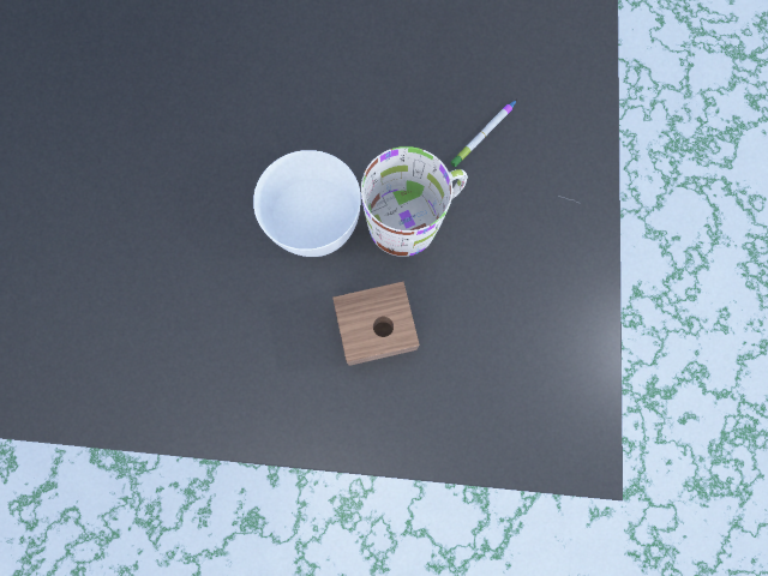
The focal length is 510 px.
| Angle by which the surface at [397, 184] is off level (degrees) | 86 |
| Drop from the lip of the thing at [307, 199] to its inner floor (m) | 0.056 |
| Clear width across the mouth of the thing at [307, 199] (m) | 0.121 |
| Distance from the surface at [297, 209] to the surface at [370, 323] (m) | 0.186 |
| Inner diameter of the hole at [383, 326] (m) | 0.023 |
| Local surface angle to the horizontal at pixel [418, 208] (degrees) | 0 |
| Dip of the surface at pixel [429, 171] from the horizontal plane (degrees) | 87 |
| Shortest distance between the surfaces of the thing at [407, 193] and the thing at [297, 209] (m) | 0.004 |
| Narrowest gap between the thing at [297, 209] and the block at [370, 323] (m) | 0.056 |
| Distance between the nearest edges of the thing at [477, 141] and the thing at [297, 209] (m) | 0.133 |
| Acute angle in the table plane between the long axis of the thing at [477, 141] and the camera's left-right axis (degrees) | 47 |
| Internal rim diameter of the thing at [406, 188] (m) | 0.094 |
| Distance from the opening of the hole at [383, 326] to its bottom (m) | 0.039 |
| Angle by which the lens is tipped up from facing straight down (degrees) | 13 |
